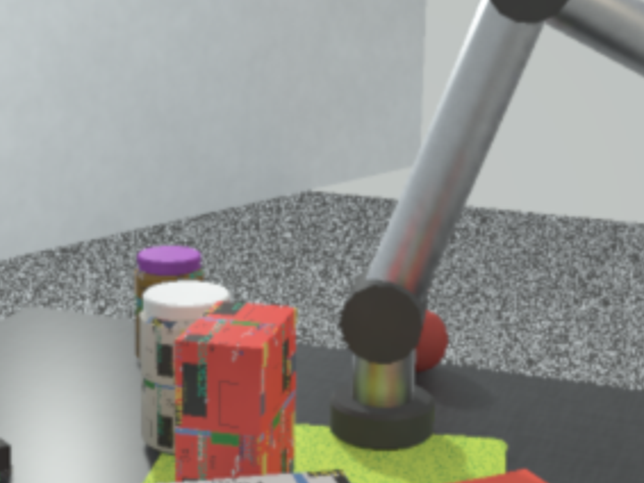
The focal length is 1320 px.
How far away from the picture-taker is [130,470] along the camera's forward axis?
1131 mm

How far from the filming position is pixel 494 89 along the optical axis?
3.616 ft

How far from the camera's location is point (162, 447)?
1.153 meters

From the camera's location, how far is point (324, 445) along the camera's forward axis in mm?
1187

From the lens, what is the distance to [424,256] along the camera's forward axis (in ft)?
3.760
